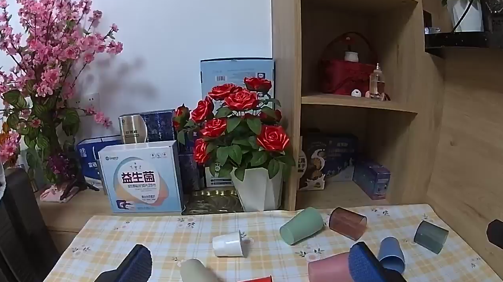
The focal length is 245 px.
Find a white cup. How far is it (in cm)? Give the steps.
Pixel: (228, 243)
Endpoints: (212, 247), (242, 243)
Size in the image = sqrt((242 - 212)^2 + (247 - 243)^2) = 30 px
Real size ≈ 7.0 cm
Distance from the camera = focal length * real size / size in the image = 245 * 7.0 / 30 = 57.2 cm
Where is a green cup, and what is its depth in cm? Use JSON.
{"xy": [301, 225], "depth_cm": 60.3}
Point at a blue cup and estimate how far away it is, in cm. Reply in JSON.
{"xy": [390, 254], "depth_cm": 44.5}
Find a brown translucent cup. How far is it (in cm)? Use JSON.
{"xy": [347, 222], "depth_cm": 61.5}
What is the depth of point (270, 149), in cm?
58.1
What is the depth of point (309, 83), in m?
0.912
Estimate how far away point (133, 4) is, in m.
0.765
